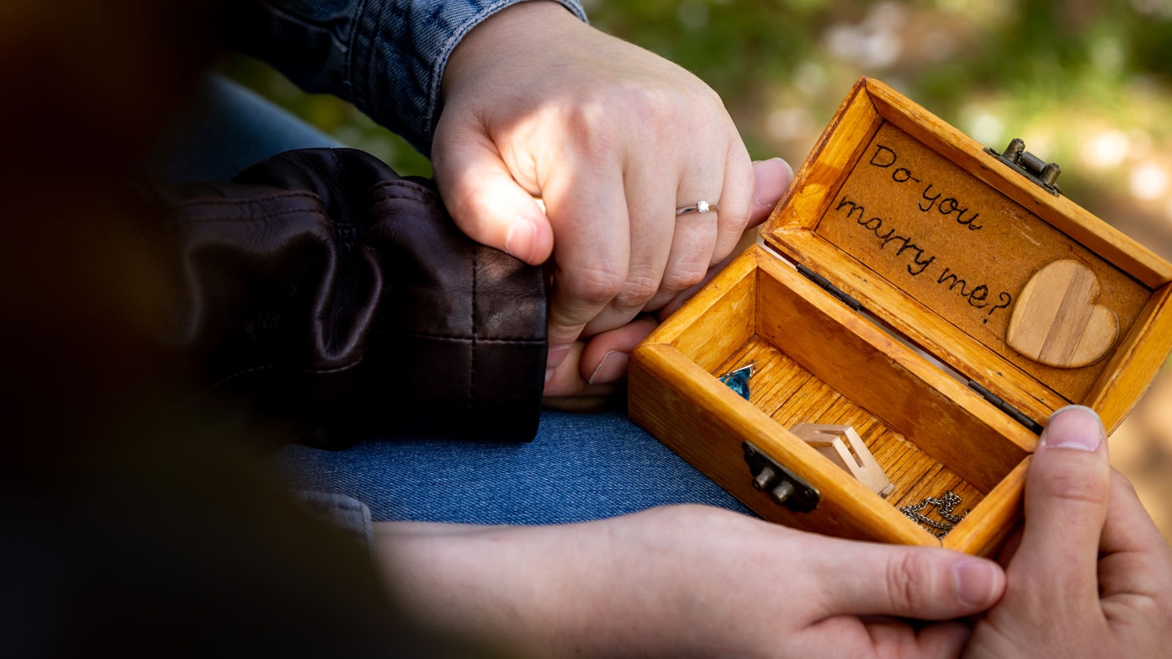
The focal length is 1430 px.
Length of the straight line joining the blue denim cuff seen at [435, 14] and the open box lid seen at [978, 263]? Approx. 16.1 cm
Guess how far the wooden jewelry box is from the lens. Approx. 39.1 cm
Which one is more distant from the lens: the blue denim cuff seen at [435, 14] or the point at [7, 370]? The blue denim cuff seen at [435, 14]
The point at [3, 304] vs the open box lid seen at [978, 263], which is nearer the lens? The point at [3, 304]
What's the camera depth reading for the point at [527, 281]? Approx. 35.6 cm
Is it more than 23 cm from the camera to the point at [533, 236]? Yes
